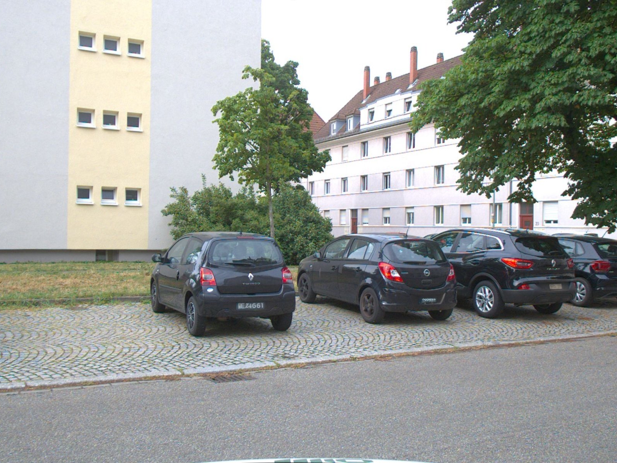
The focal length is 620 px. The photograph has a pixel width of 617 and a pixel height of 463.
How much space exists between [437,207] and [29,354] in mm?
44466

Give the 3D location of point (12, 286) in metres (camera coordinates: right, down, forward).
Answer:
(-6.80, 1.19, 14.14)

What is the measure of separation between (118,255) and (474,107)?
1429 centimetres

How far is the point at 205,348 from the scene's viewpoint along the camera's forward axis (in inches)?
338

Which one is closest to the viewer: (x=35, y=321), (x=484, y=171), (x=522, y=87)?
(x=35, y=321)

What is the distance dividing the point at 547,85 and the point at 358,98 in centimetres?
5381

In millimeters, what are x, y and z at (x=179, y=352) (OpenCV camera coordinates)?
(-1700, 1523, 8158)

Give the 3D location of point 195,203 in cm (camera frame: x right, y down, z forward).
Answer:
(-430, -101, 2367)

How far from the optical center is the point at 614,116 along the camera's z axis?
73.4 feet

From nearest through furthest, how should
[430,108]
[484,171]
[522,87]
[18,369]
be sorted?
[18,369] → [522,87] → [430,108] → [484,171]

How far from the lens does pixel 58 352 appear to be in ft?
25.9

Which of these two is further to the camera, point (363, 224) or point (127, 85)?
point (363, 224)

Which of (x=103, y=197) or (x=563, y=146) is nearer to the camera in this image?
(x=563, y=146)

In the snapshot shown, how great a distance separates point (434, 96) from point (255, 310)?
469 inches

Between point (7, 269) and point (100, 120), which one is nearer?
point (7, 269)

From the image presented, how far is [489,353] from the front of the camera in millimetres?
8779

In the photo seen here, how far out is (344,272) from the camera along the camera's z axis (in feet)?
38.1

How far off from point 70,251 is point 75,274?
6.23 meters

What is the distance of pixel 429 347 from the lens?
909 centimetres

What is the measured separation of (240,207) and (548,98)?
11926mm

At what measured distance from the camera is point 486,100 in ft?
53.8

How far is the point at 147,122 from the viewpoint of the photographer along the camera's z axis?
24268 millimetres

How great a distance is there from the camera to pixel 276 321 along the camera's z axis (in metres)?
9.93
